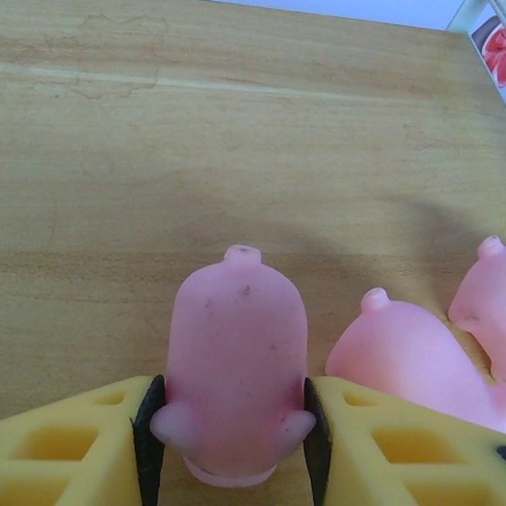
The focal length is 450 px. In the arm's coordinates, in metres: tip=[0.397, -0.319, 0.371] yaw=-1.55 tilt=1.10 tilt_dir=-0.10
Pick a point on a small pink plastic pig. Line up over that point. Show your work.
Small pink plastic pig: at (235, 419)
Going straight down, the gripper lands at: (234, 370)
Error right in the image ≈ -0.001 m
Error up in the image ≈ -0.011 m
Image right, in the arm's axes = (cos(yaw), sin(yaw)) = (cos(-1.55), sin(-1.55)) = (0.021, -1.000)
Image up, in the arm's axes = (-sin(yaw), cos(yaw)) = (1.000, 0.021)
Move = error right · image right + error up · image up = -0.001 · (0.021, -1.000) + (-0.011) · (1.000, 0.021) = (-0.011, 0.001) m
New position = tip + move = (0.397, -0.319) + (-0.011, 0.001) = (0.386, -0.318) m
Distance to move = √((-0.011)² + 0.001²) = 0.011 m
Already lined up (within 0.02 m)? 0.011 < 0.02, so yes
